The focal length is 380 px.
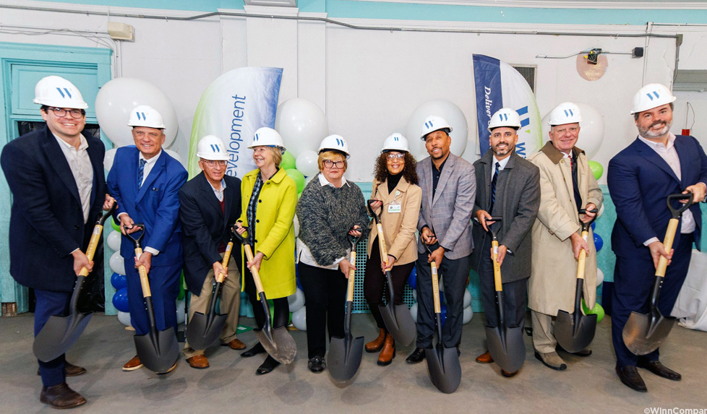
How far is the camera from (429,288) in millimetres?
2867

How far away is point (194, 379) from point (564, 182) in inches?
120

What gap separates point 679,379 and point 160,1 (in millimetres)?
5876

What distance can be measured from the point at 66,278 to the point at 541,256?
3218mm

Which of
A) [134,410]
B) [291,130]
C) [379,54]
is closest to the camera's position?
[134,410]

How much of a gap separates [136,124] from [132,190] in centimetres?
46

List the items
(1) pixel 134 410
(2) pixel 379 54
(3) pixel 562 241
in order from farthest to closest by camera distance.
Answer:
1. (2) pixel 379 54
2. (3) pixel 562 241
3. (1) pixel 134 410

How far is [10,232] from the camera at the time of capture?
93.3 inches

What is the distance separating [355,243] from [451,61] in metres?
2.88

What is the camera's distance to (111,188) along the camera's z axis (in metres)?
2.78

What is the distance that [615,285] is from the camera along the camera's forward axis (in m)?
2.76

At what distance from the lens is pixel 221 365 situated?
295cm

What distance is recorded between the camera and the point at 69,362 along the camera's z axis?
303 cm

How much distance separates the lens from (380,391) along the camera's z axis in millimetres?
2572

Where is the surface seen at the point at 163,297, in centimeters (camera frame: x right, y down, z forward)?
(-137, 65, 276)

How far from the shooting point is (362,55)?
14.4ft

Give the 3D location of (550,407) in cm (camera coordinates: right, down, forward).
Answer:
(125, 127, 240)

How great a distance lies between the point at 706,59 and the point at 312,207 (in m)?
5.20

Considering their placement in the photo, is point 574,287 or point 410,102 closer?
point 574,287

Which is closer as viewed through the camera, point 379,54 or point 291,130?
point 291,130

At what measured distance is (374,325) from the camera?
3839mm

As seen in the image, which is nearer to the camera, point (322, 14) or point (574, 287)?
point (574, 287)

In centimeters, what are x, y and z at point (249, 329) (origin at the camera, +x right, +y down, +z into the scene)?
(-102, 119, 372)
